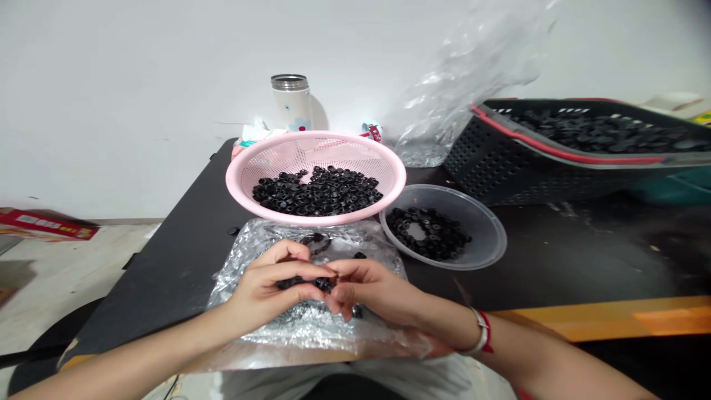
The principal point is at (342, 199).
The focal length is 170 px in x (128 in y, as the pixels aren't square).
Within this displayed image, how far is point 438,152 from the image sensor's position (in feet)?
1.49

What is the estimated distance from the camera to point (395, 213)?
316mm

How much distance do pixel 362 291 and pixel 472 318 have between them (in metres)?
0.12

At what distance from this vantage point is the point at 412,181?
1.384 feet

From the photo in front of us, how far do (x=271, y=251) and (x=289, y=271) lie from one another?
0.123ft

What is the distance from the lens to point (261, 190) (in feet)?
1.02

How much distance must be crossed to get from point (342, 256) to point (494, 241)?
0.702 feet

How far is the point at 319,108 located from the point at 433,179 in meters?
0.37

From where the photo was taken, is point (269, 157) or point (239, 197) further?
point (269, 157)

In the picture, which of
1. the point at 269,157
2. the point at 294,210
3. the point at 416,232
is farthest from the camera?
the point at 269,157

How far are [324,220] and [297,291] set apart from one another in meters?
0.10

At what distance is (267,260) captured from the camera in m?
0.18

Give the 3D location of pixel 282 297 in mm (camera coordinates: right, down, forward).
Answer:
(-55, 120, 161)

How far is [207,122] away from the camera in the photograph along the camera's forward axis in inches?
34.09

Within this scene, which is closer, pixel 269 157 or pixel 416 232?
pixel 416 232

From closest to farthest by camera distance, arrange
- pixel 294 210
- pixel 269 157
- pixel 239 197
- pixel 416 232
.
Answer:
pixel 239 197, pixel 294 210, pixel 416 232, pixel 269 157

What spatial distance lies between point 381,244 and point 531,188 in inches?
11.31

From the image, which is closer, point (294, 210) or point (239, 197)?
point (239, 197)

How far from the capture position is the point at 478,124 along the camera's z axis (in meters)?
0.33

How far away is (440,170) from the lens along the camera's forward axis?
45.6 centimetres

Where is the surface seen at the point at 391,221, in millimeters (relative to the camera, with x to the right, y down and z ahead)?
(85, 53, 306)

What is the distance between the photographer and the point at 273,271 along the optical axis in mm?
164

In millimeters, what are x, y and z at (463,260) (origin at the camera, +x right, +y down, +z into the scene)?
(172, 116, 247)
